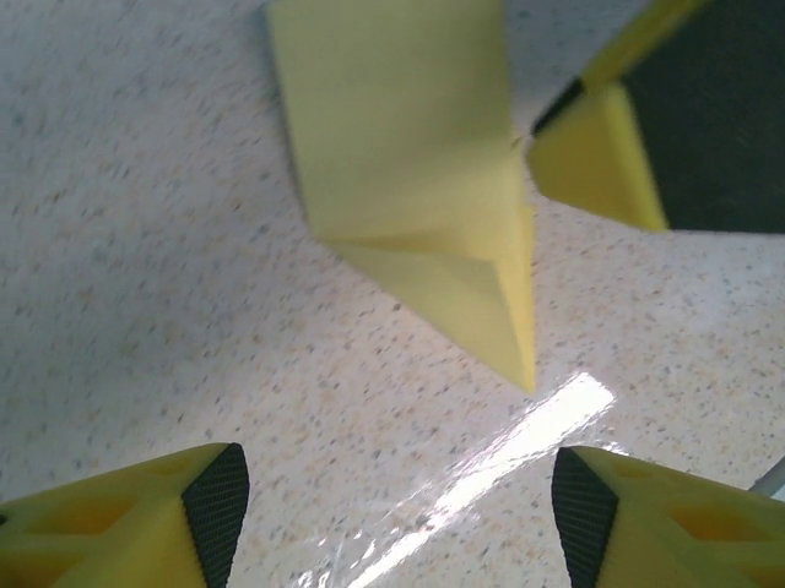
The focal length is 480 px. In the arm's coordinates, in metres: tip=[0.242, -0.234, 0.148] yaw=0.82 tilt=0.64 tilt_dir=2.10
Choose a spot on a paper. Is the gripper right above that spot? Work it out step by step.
Paper: pixel (396, 85)
Going straight down, the gripper lands at: (341, 405)
Offset right in the image ≈ 0.016 m
Offset up in the image ≈ 0.134 m
Image right, in the arm's axes = (cos(yaw), sin(yaw)) = (cos(0.82), sin(0.82)) = (0.682, 0.731)
Image up, in the arm's axes = (-sin(yaw), cos(yaw)) = (-0.731, 0.682)
Move = offset right × image right + offset up × image up = 0.016 × (0.682, 0.731) + 0.134 × (-0.731, 0.682) = (-0.087, 0.103) m
Goal = tip + move = (0.242, -0.234) + (-0.087, 0.103) = (0.155, -0.131) m
Distance to move = √((-0.087)² + 0.103²) = 0.135 m
Lined up (within 0.02 m)? 0.135 ≥ 0.02, so no
